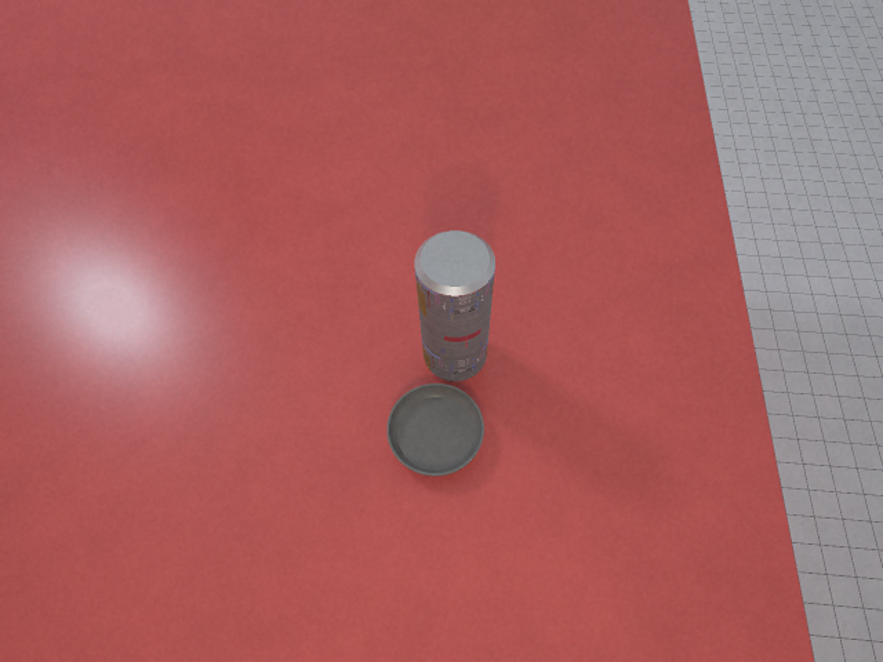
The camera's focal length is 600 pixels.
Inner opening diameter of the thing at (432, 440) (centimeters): 7.1
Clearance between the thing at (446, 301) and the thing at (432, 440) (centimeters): 0.8
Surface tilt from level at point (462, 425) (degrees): 0
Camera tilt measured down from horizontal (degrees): 60
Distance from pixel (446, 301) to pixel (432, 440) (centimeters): 13.0
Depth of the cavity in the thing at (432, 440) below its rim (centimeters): 1.1
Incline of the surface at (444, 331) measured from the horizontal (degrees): 90
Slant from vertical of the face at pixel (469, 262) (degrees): 90
